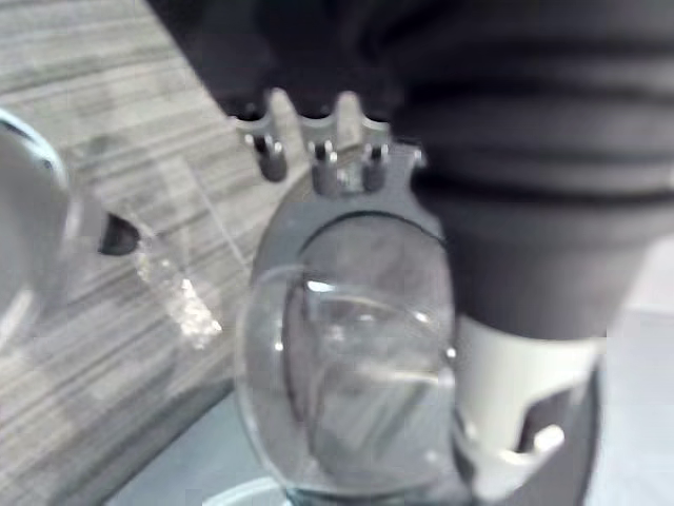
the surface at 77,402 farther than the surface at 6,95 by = 7.6 centimetres
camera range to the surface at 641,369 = 97.9 centimetres
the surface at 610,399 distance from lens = 93.2 centimetres
